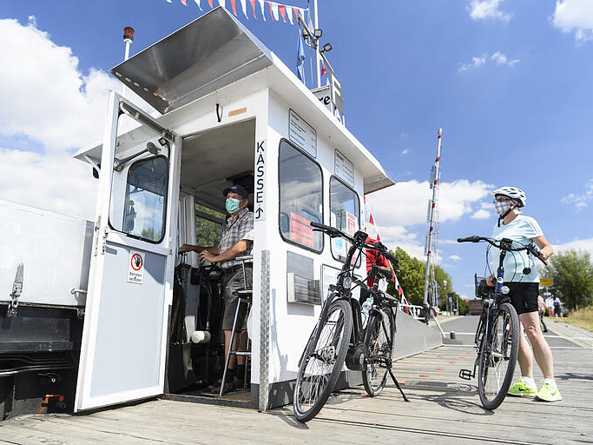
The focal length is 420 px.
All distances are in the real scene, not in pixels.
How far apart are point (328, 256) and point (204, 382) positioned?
1.85m

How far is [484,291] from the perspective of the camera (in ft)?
12.5

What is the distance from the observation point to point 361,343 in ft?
10.2

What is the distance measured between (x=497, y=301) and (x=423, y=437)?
158 cm

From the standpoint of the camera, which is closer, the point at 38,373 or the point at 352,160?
the point at 38,373

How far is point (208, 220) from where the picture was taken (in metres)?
6.05

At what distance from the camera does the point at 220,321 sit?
480cm

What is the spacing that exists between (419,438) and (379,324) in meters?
1.28

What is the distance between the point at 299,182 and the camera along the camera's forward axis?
13.6ft

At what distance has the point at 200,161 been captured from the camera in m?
5.14

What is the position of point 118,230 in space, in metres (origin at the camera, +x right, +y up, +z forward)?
(-1.47, -0.07, 3.43)

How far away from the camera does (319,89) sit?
5.80 metres

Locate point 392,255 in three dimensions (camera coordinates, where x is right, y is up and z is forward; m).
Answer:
(0.78, -0.27, 3.48)

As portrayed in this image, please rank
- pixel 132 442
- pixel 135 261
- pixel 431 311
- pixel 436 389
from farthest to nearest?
pixel 431 311, pixel 436 389, pixel 135 261, pixel 132 442

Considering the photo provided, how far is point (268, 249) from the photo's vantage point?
3.43 meters

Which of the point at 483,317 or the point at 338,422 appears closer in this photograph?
the point at 338,422

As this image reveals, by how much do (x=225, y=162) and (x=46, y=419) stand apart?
3.28m

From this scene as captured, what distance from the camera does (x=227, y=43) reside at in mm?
3244

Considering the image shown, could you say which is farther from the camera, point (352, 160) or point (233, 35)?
point (352, 160)

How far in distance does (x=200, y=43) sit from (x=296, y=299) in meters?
2.24

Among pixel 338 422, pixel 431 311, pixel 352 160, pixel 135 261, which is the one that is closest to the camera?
pixel 338 422

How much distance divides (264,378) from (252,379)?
14 centimetres

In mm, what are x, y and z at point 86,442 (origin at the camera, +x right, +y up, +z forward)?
(-1134, -1187, 2241)
